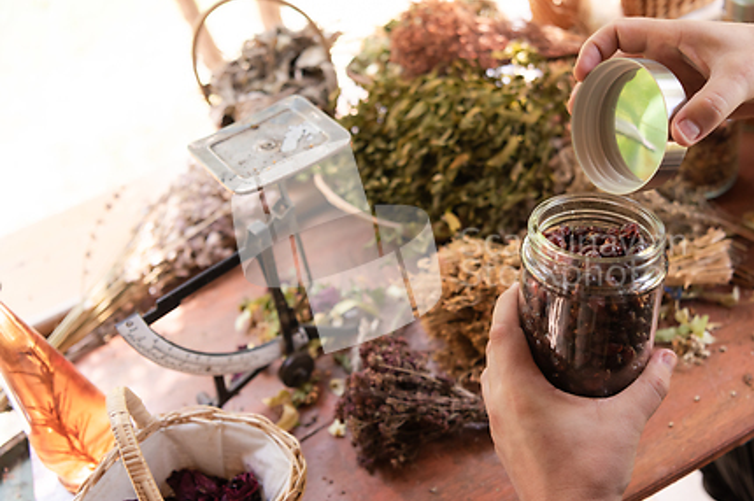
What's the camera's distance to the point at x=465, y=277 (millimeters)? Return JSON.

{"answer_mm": 644}

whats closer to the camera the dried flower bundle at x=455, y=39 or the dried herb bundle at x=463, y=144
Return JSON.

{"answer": "dried herb bundle"}

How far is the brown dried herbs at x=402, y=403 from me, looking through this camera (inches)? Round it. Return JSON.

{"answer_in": 24}

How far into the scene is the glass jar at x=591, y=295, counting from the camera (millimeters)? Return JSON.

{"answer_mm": 455}

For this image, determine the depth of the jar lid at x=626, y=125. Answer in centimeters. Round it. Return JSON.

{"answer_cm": 53}

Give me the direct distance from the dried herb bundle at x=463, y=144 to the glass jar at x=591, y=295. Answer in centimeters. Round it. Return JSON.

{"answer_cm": 31}

